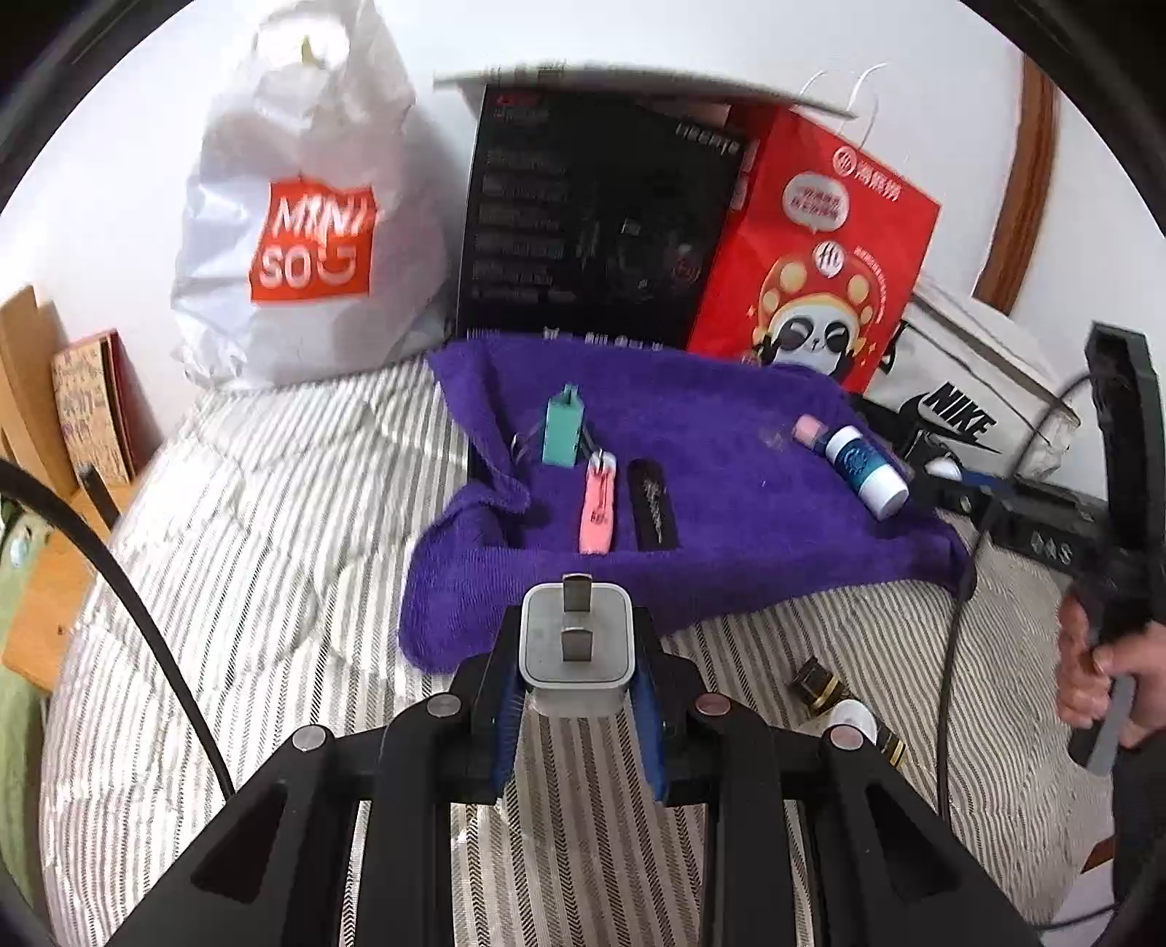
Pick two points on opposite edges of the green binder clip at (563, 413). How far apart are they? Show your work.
Physical size ~ 4.8 cm
Edges: (558, 466), (567, 384)
Size in the image = sqrt((567 - 558)**2 + (466 - 384)**2) = 82 px
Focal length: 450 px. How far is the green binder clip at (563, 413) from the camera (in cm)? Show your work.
Distance = focal length * physical size / size in the image = 450 * 4.8 / 82 = 26.3 cm
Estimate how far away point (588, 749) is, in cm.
15.8
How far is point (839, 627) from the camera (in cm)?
21.9
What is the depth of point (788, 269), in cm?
32.1
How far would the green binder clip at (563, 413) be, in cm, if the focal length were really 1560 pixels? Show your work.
Distance = focal length * physical size / size in the image = 1560 * 4.8 / 82 = 91.3 cm
